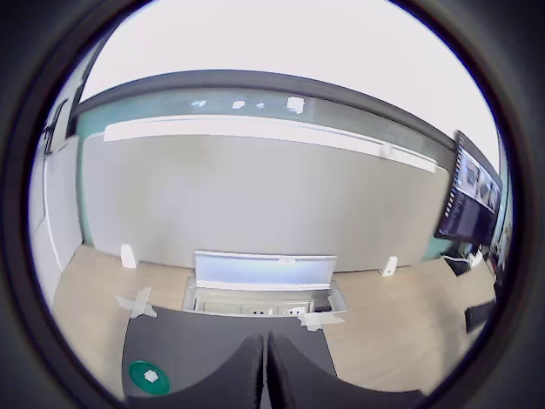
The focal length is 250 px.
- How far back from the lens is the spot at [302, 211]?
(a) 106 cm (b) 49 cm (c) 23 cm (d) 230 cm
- (b)
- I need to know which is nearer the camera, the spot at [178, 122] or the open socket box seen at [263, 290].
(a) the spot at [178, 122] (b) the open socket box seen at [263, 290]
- (a)
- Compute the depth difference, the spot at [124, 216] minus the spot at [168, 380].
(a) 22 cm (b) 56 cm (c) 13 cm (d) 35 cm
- (a)
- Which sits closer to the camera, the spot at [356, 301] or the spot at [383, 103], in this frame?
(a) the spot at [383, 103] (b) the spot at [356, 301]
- (a)
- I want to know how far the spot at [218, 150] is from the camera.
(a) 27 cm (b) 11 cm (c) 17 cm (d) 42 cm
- (d)
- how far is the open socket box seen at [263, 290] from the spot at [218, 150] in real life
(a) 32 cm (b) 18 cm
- (a)
